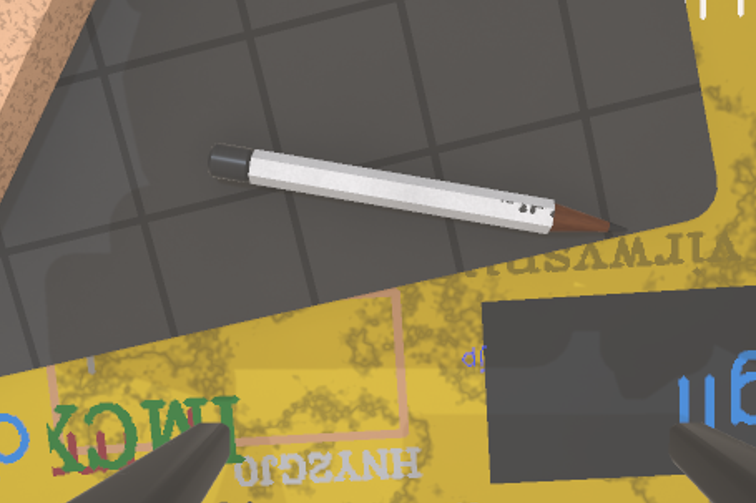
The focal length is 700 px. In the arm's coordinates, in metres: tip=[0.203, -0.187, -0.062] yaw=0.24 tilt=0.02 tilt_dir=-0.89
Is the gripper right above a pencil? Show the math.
Pencil: at (401, 191)
Spot straight below the gripper: (438, 399)
Gap right in the picture ≈ -0.010 m
Gap up in the picture ≈ 0.058 m
Picture right, in the arm's axes = (cos(yaw), sin(yaw)) = (cos(0.24), sin(0.24)) = (0.971, 0.238)
Picture up, in the arm's axes = (-sin(yaw), cos(yaw)) = (-0.238, 0.971)
Move = gap right * picture right + gap up * picture up = -0.010 * (0.971, 0.238) + 0.058 * (-0.238, 0.971) = (-0.024, 0.054) m
Target = tip + move = (0.203, -0.187) + (-0.024, 0.054) = (0.179, -0.133) m
Length of the move = sqrt((-0.024)^2 + 0.054^2) = 0.059 m
Lined up (within 0.02 m)? 0.059 >= 0.02, so no
